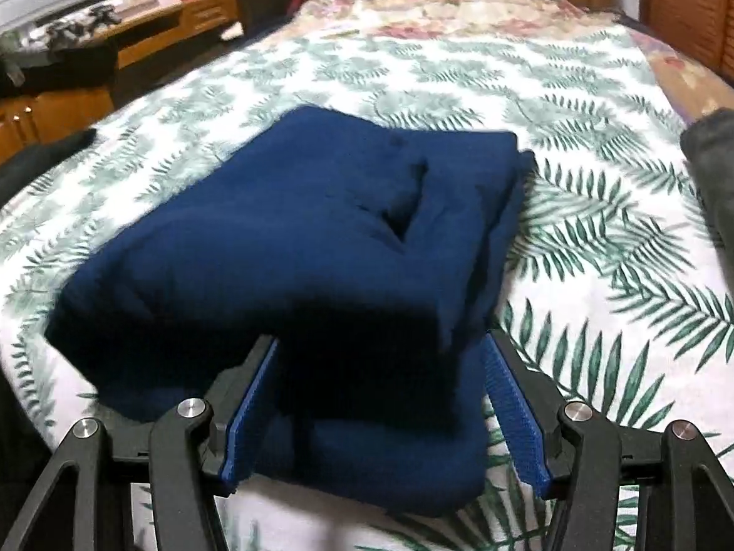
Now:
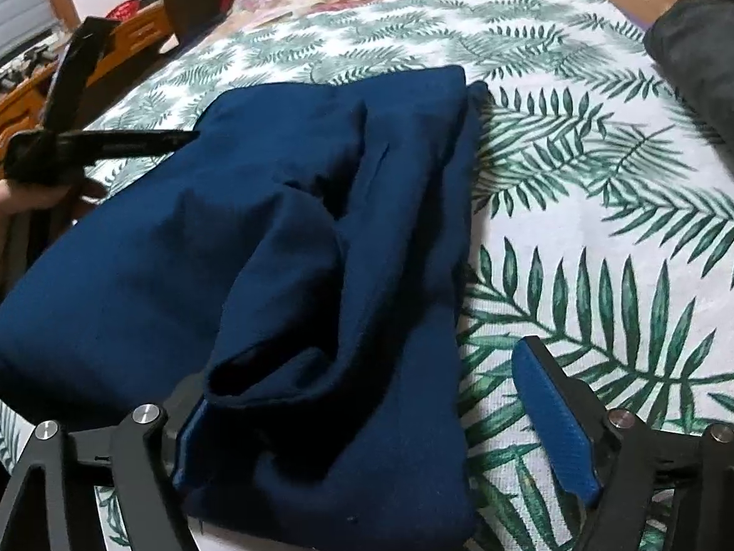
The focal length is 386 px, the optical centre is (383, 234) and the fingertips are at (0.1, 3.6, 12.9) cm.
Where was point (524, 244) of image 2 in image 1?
[540, 307]
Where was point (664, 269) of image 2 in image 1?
[646, 347]
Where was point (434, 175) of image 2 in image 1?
[483, 239]
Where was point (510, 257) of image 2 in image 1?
[528, 315]
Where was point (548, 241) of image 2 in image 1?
[559, 308]
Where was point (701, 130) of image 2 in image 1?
[709, 231]
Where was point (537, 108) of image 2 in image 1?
[574, 186]
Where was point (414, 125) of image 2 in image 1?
[473, 194]
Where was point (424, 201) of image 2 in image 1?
[474, 262]
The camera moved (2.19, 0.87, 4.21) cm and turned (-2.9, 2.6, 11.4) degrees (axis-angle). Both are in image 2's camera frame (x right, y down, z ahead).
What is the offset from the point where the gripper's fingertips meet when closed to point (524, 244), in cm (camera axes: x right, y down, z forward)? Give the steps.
Match in image 1: (540, 307)
Lens distortion: too large to triangulate
Depth ≈ 17.0 cm
Right of the camera ≈ 6.5 cm
Down from the camera ≈ 0.5 cm
From the fingertips = (right, down, depth) − fingertips = (6.5, 0.5, 17.0) − (0.1, 3.6, 12.9) = (6.4, -3.1, 4.1) cm
Between the fingers? no
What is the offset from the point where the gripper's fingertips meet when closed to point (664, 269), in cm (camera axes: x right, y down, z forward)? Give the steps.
Match in image 1: (646, 347)
Lens distortion: too large to triangulate
Depth ≈ 13.4 cm
Right of the camera ≈ 12.2 cm
Down from the camera ≈ 1.5 cm
From the fingertips = (right, down, depth) − fingertips = (12.2, 1.5, 13.4) − (0.1, 3.6, 12.9) = (12.1, -2.1, 0.5) cm
Between the fingers? no
